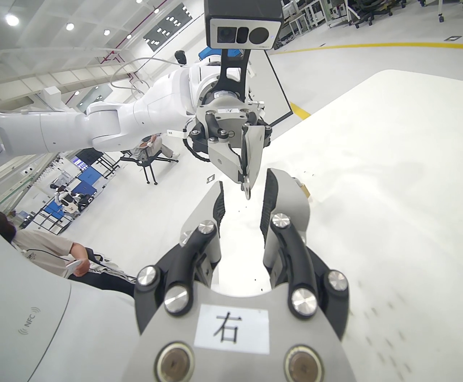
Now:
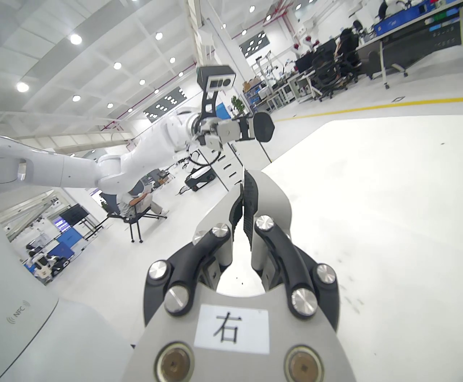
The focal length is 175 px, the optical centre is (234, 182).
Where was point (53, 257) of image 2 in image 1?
[78, 195]
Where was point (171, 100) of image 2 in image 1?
[174, 22]
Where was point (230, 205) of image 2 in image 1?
moved
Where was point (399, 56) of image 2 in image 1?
out of view
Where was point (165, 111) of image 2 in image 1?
[167, 36]
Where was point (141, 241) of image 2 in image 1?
[156, 183]
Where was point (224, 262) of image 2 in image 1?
on the gripper
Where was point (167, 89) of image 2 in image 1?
[169, 7]
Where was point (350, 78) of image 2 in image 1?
[397, 1]
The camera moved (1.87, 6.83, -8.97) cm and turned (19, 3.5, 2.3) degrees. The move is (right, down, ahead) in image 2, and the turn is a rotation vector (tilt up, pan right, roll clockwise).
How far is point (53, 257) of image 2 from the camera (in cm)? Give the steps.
Match in image 1: (78, 195)
Lens distortion: too large to triangulate
Depth by eye ≈ 398.5 cm
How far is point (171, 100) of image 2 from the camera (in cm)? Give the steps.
Match in image 1: (174, 22)
Lens distortion: too large to triangulate
Depth by eye ≈ 608.9 cm
